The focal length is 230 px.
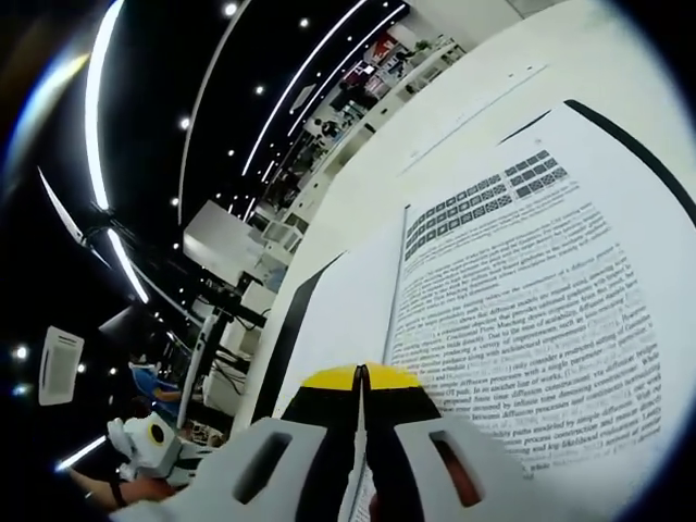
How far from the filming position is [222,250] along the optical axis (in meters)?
3.786

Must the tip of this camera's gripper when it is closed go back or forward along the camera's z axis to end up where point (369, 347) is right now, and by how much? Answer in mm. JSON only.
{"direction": "forward", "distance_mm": 28}

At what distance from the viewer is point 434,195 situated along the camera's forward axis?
0.607 feet

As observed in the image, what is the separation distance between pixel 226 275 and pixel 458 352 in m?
4.773

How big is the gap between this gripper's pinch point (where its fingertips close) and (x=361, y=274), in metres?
0.114

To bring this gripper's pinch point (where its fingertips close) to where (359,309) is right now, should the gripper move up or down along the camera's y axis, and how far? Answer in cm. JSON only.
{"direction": "up", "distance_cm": 2.5}

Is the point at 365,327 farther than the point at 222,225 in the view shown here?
No

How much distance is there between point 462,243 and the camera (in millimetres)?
128

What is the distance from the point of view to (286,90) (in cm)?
372.2

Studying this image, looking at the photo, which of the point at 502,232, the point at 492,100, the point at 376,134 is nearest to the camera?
the point at 502,232

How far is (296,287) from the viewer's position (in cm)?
45.4

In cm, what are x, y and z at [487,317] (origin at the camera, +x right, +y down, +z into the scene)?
(5.9, 2.3, 9.0)

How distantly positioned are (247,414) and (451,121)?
576 mm

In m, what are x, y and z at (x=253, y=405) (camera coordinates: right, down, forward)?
(-0.173, 0.234, 0.308)

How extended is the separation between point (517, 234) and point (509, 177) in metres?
0.049

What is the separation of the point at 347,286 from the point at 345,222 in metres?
0.192

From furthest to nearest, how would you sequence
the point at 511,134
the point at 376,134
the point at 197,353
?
the point at 376,134 → the point at 197,353 → the point at 511,134

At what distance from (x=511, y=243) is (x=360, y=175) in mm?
486

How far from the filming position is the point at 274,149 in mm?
4741

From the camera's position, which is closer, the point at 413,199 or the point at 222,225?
the point at 413,199

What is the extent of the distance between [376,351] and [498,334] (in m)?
0.083

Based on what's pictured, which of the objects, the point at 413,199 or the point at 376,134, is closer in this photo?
the point at 413,199

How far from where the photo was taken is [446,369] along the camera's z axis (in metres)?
0.093

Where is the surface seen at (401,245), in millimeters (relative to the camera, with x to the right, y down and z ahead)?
(38, -18, 190)

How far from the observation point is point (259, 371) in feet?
1.236

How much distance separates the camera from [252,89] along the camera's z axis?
2.955 meters

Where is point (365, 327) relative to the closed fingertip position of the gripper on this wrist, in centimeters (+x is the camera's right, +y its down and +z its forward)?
(0.3, -1.5, 4.5)
